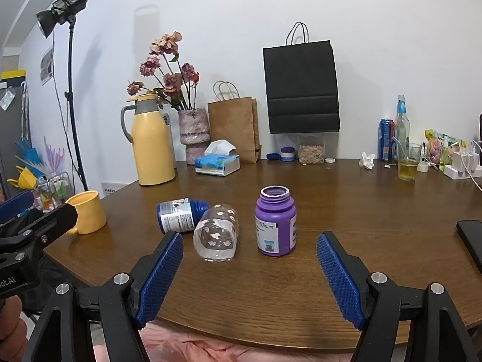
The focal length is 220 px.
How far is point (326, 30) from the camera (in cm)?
71.5
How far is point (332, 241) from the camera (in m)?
0.105
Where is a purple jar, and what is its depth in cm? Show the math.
Position in the image: (276, 212)
Opposite edges: (275, 185), (275, 256)
Size in the image = 256 - 185 = 71 px
Real size ~ 10.8 cm
Depth = focal length * real size / size in the image = 220 * 10.8 / 71 = 33.5 cm
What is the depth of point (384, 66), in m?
0.689
